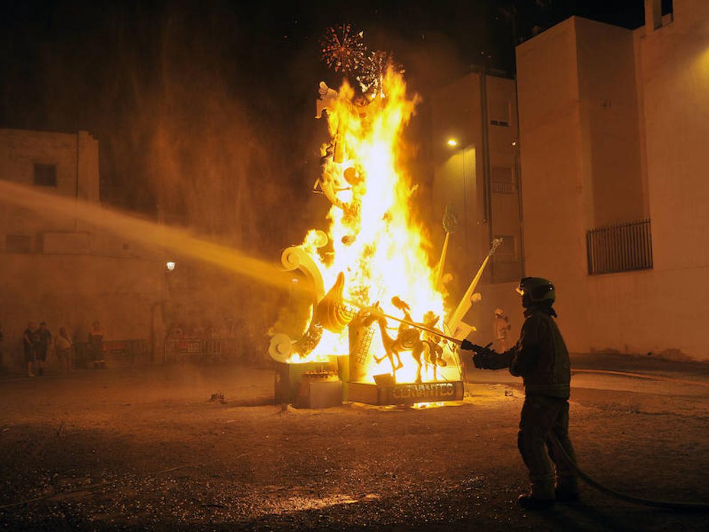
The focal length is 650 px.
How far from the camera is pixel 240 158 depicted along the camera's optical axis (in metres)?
28.5

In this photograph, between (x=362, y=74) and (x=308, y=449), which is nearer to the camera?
(x=308, y=449)

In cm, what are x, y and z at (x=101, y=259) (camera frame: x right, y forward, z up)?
(-1047, 2704, 26)

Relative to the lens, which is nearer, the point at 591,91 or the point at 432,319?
the point at 432,319

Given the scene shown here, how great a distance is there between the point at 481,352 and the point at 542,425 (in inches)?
36.5

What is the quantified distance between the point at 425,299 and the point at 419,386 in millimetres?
2363

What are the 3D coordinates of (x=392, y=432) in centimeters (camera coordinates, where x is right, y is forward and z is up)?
(49, 847, -217)

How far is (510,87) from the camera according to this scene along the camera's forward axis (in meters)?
30.8

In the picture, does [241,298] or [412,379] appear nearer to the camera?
[412,379]

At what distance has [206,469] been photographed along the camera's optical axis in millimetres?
6665

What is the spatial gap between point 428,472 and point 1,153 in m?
27.5

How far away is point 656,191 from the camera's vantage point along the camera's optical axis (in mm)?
19966

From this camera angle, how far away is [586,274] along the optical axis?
2232 cm

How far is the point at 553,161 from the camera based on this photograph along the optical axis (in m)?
23.7

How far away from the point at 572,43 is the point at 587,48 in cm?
64

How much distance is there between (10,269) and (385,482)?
2358cm

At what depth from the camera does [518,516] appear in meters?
4.80

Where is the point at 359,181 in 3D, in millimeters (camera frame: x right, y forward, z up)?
(99, 12664, 1644)

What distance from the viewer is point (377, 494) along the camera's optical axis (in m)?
5.50

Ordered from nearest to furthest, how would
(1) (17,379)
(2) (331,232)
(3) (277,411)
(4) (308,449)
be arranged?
(4) (308,449), (3) (277,411), (2) (331,232), (1) (17,379)

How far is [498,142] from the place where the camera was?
30383 mm

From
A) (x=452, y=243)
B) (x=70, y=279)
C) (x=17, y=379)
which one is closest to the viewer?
(x=17, y=379)

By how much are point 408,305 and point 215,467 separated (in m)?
5.48
